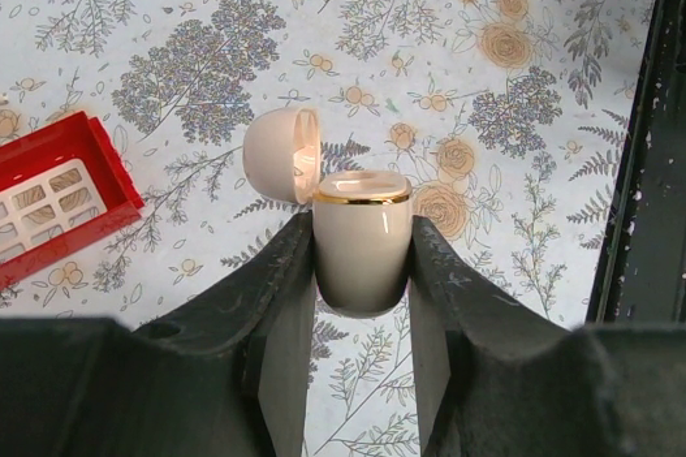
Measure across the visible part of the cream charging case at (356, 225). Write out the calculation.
Physical size ≈ 5.0 cm
Edge pixels: (281, 108), (401, 296)
Size in pixels = √((401 - 281)² + (296 - 108)²) = 223 px
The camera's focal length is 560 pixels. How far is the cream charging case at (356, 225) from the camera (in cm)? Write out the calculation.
Distance = focal length × physical size / size in pixels = 560 × 5.0 / 223 = 12.6 cm
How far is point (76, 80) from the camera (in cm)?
36.1
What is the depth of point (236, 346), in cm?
6.5
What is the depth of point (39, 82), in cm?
35.6
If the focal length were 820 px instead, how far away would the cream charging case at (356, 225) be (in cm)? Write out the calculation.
Distance = focal length × physical size / size in pixels = 820 × 5.0 / 223 = 18.4 cm
